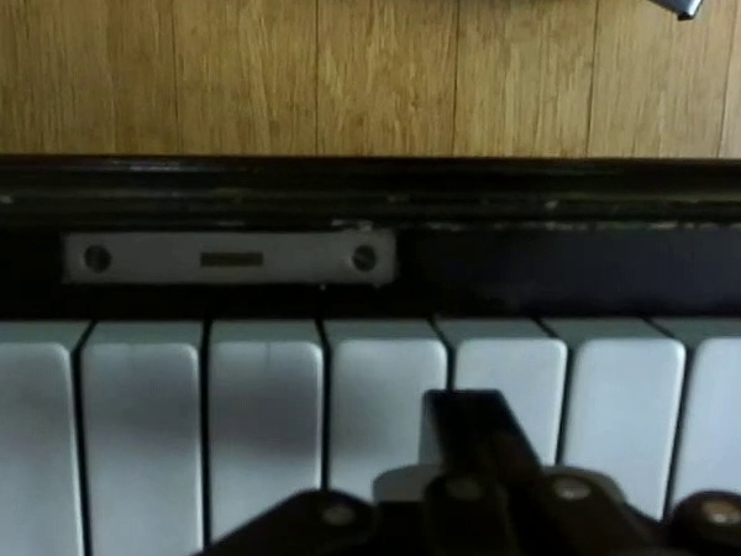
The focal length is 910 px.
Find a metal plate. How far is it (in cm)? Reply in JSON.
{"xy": [231, 258], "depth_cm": 18.6}
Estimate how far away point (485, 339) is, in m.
0.174
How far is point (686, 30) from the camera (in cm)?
87.7
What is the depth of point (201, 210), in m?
0.188
